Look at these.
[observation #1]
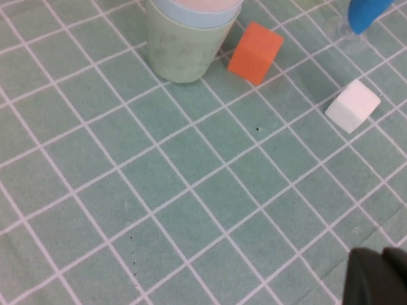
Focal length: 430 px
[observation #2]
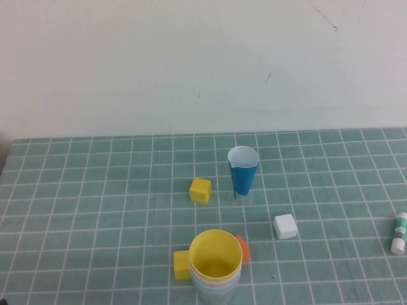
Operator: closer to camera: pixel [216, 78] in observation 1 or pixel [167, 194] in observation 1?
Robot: pixel [167, 194] in observation 1
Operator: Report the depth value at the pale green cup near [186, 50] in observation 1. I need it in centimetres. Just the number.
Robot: 36.0
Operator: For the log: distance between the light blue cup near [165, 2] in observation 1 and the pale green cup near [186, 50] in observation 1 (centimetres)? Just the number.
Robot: 4.9
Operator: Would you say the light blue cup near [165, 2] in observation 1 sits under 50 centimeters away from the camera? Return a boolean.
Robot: true
